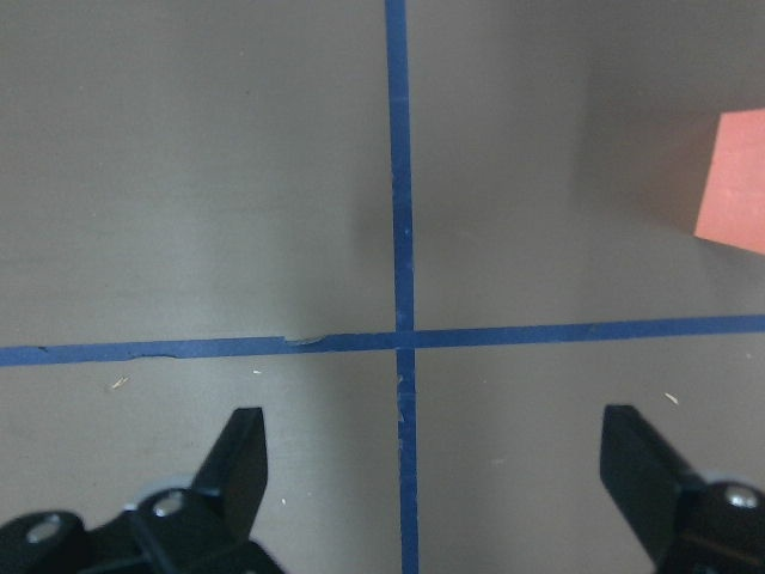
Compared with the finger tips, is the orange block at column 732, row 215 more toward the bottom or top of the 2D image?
Top
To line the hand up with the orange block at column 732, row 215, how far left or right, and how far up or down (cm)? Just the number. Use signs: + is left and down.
[-14.8, -4.8]
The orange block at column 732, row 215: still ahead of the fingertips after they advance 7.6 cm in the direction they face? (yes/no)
Yes
